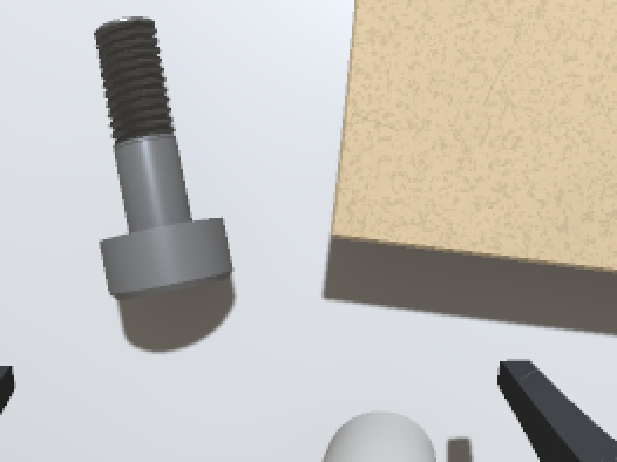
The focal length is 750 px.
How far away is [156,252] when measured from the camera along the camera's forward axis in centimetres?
16.2

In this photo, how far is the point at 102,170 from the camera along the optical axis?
195 millimetres

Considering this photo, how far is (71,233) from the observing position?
19.6 centimetres

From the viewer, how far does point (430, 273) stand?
18.3 centimetres

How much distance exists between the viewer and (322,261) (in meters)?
0.187

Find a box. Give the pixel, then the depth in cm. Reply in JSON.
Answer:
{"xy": [543, 123], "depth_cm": 15.3}

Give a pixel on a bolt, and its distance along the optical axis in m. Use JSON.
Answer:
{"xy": [151, 177], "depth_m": 0.169}
